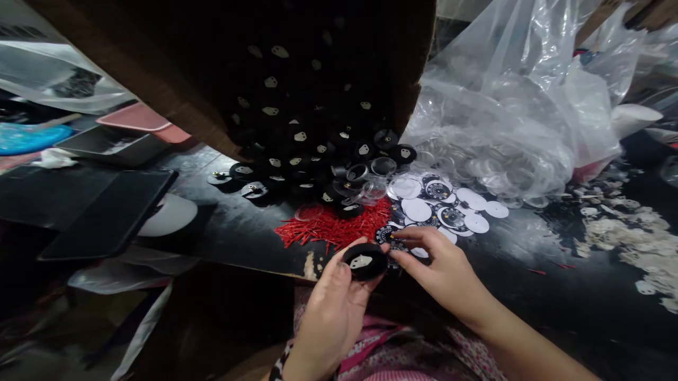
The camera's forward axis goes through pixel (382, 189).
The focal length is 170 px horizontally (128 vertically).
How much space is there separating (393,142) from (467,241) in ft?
0.883

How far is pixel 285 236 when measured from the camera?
0.895ft

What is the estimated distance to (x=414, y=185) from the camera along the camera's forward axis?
321mm

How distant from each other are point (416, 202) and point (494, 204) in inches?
6.30

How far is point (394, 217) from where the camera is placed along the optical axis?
304 mm

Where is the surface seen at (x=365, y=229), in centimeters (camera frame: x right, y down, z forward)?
(-2.8, 8.6, 27.4)

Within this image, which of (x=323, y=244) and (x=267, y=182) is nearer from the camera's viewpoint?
(x=323, y=244)

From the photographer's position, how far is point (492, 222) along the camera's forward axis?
31.2cm

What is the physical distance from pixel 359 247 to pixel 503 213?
0.960 ft

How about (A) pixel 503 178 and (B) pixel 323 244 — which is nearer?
(B) pixel 323 244

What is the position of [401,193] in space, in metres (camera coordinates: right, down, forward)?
(0.035, 0.009, 0.315)

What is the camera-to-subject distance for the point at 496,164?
34.2cm

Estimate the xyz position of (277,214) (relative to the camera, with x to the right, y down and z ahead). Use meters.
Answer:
(-0.184, 0.058, 0.299)

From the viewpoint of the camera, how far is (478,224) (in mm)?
305

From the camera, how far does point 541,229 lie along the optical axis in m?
0.310

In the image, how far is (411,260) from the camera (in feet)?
0.633

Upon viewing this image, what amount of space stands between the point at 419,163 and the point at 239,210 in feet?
1.174

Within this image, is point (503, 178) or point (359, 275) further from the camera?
point (503, 178)

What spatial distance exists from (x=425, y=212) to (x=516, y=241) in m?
0.169

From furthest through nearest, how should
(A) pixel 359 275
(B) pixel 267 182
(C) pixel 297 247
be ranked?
1. (B) pixel 267 182
2. (C) pixel 297 247
3. (A) pixel 359 275

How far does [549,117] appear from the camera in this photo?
1.090 feet

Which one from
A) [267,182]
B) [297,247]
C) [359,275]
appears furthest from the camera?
[267,182]

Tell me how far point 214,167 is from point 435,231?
0.460m
